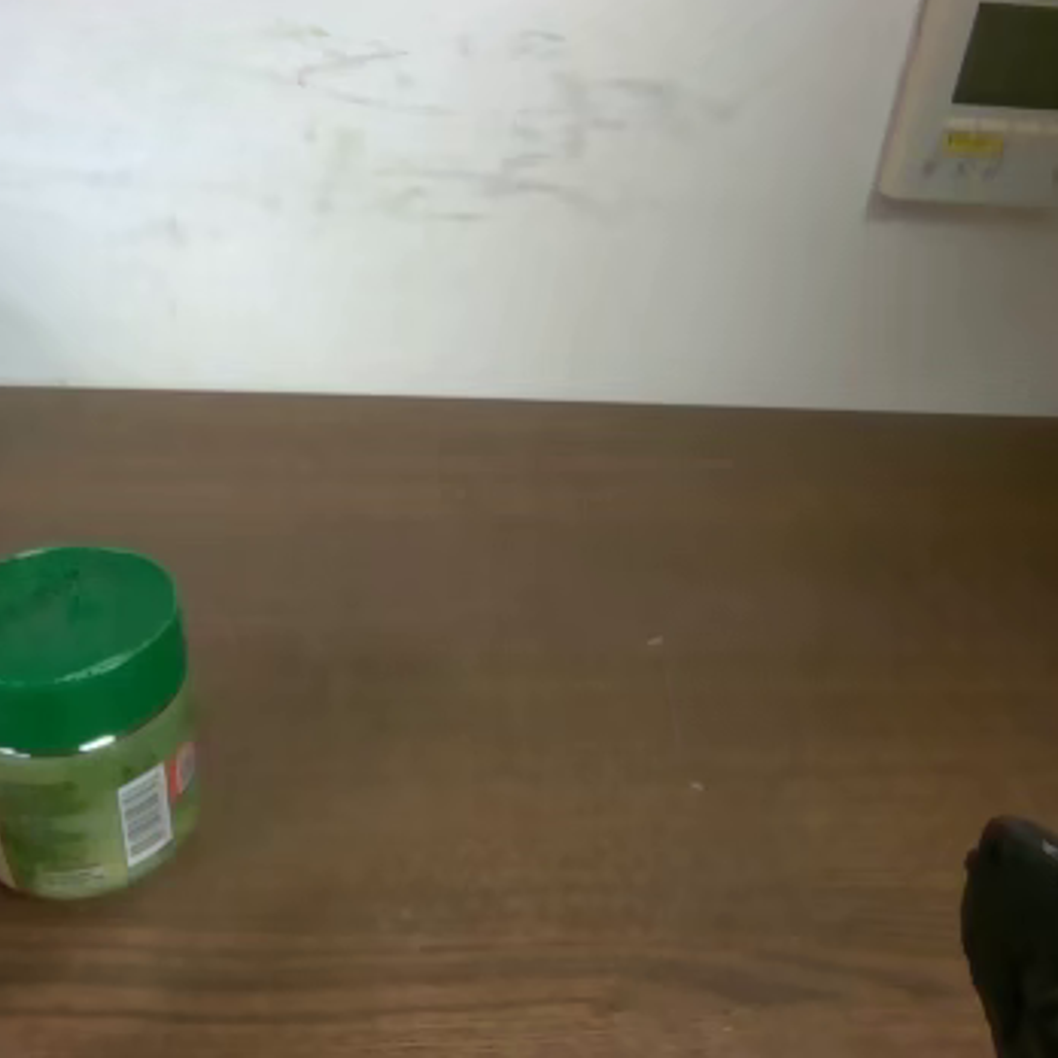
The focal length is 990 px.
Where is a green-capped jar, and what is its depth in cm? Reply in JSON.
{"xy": [59, 627], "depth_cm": 26.5}
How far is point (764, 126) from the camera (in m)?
0.58
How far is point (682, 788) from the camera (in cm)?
34.5
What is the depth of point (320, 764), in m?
0.34
